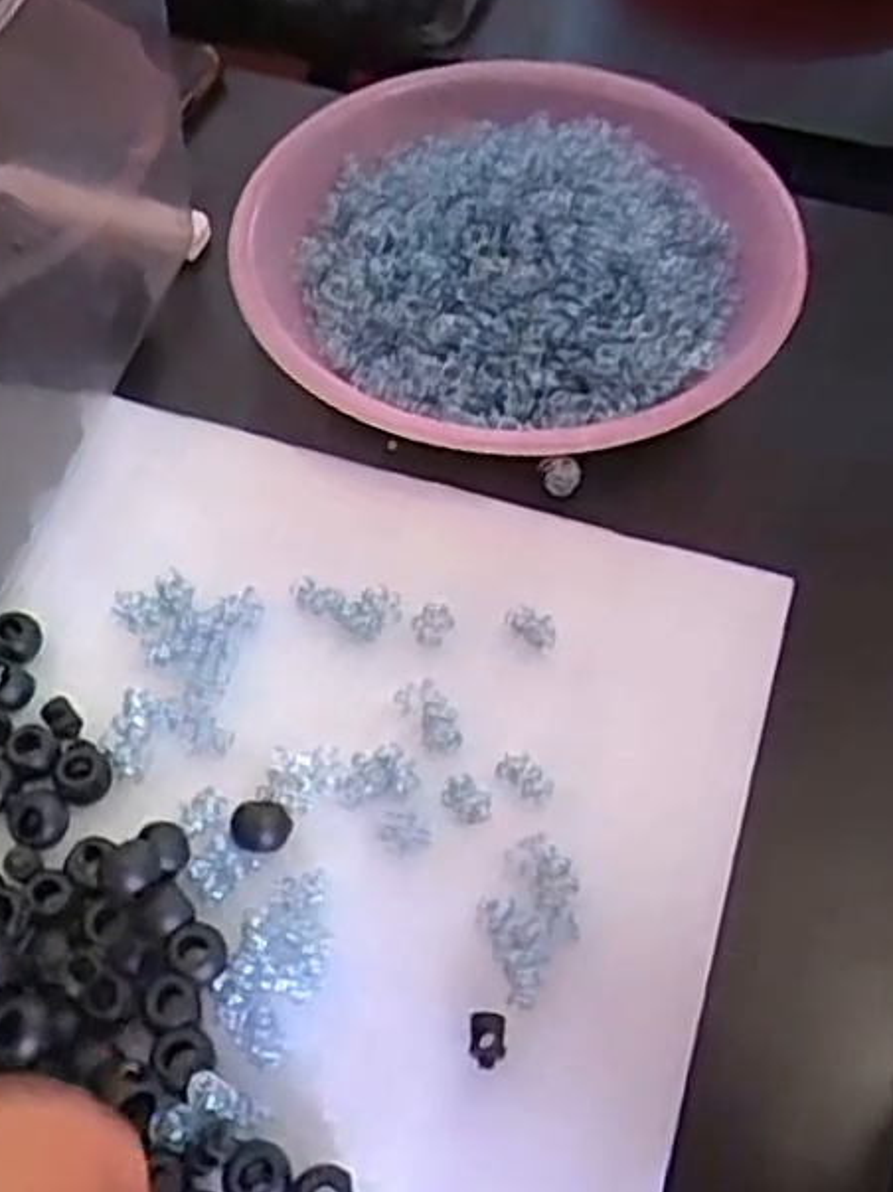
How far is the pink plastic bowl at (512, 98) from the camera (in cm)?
41.2
